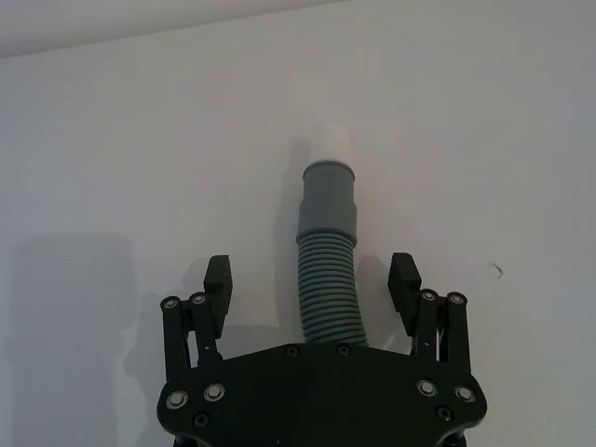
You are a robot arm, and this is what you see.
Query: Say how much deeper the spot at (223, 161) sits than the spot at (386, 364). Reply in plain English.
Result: It's 11.2 cm farther away.
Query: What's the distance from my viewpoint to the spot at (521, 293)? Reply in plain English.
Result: Around 17.6 cm.
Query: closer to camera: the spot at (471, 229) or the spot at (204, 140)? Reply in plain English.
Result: Closer: the spot at (471, 229)
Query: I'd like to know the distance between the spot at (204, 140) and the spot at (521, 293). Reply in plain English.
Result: ~19.4 cm
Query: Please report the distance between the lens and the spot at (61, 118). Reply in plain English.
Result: I'd say 23.8 cm.
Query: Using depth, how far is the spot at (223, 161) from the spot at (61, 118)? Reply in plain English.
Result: The distance is about 11.6 cm.
